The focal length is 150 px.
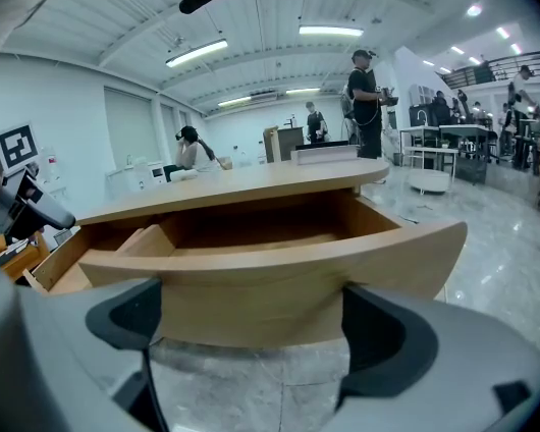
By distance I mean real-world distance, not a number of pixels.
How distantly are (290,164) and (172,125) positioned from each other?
5191 mm

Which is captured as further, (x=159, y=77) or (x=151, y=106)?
(x=151, y=106)

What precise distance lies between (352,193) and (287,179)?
0.120 metres

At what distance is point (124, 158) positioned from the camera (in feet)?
7.232

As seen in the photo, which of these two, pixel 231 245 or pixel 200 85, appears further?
pixel 200 85

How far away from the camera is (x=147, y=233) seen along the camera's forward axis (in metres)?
0.206

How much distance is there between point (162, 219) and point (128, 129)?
12.744ft

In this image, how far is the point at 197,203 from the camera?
0.674 feet

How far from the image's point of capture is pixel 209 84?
3400 millimetres

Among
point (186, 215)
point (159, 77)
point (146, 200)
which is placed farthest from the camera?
point (159, 77)

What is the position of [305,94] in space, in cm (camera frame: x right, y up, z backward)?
(141.8, 448.4, -478.5)

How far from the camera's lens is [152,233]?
21.7cm

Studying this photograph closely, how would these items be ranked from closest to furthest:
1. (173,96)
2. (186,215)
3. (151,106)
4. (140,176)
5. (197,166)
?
(186,215)
(140,176)
(197,166)
(151,106)
(173,96)

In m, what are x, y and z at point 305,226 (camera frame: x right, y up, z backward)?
(0.069, -0.021, -0.302)

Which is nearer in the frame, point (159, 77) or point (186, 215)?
point (186, 215)

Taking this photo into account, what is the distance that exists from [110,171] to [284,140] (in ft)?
8.804

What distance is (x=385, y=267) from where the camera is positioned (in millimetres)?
119

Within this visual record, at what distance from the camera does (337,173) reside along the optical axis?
0.225 metres

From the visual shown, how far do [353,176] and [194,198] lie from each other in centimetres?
22.5

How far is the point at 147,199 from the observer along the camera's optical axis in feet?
0.868

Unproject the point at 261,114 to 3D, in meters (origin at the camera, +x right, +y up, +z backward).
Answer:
(-0.254, 3.792, -5.109)

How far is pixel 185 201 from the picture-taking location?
204 millimetres

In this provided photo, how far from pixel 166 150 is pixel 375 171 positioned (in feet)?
14.799
